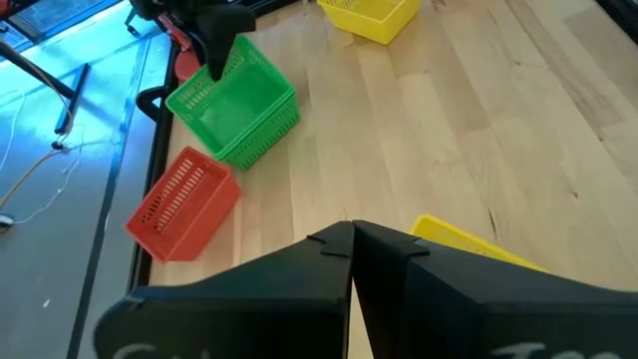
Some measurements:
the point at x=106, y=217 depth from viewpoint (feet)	6.5
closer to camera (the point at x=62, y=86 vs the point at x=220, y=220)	point at x=220, y=220
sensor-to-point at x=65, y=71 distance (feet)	10.7
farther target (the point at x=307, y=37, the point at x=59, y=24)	point at x=59, y=24
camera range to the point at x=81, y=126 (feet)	8.6
